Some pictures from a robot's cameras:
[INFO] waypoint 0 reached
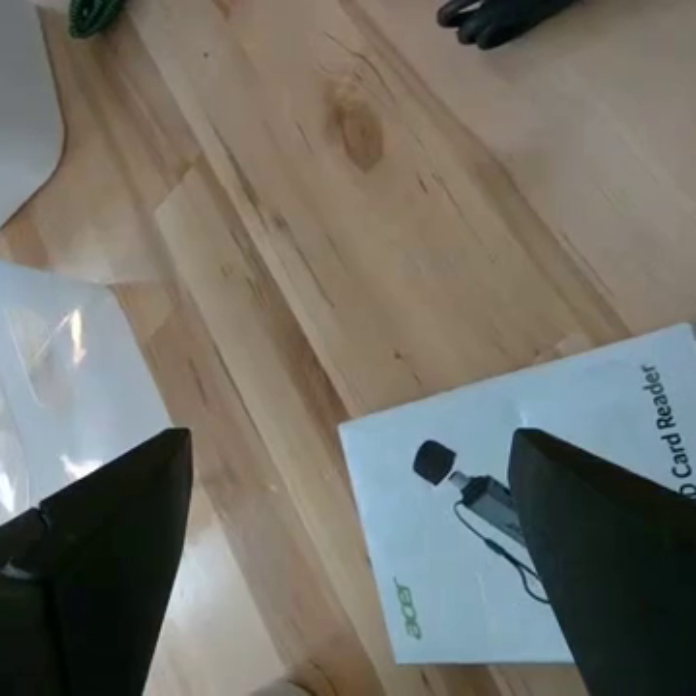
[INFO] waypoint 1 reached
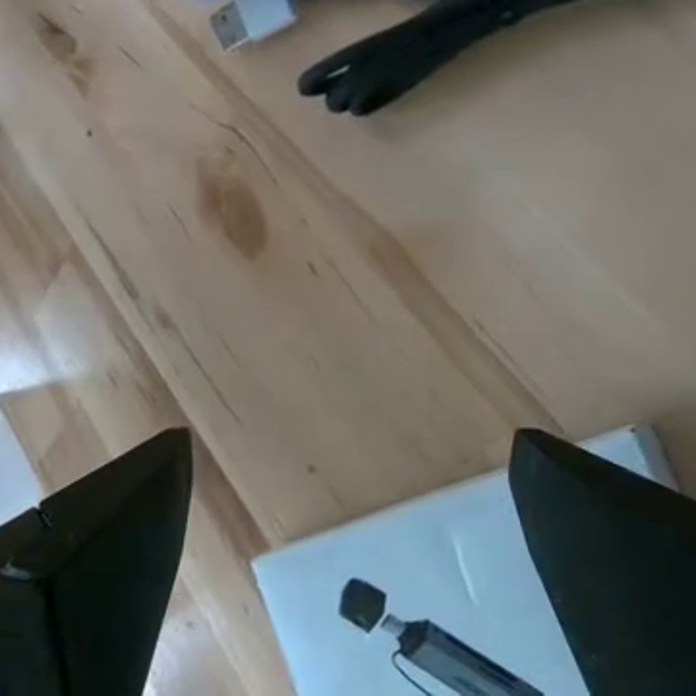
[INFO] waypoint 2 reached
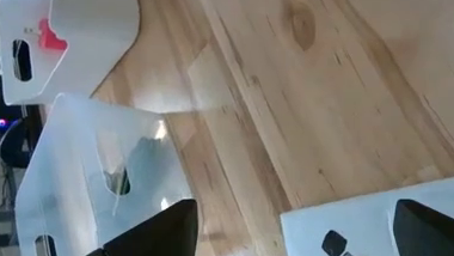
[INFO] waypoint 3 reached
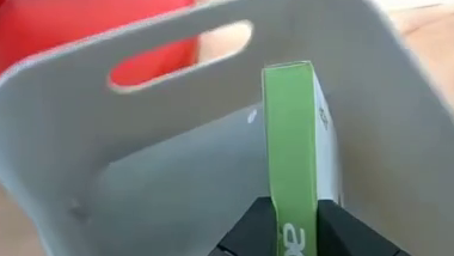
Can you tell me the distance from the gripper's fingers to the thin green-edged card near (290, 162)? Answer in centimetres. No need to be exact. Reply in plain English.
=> My estimate: 2 centimetres.
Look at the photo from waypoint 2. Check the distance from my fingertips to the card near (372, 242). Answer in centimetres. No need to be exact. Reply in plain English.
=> About 8 centimetres.
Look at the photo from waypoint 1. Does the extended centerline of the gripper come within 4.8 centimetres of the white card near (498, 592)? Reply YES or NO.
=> NO
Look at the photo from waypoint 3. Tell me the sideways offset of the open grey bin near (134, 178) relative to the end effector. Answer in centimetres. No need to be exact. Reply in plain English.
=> 8 centimetres to the left, approximately.
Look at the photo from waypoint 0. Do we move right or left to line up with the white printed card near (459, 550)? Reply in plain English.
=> Right, that's it.
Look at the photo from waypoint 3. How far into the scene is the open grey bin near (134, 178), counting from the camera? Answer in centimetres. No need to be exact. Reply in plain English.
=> Estimated at 19 centimetres.
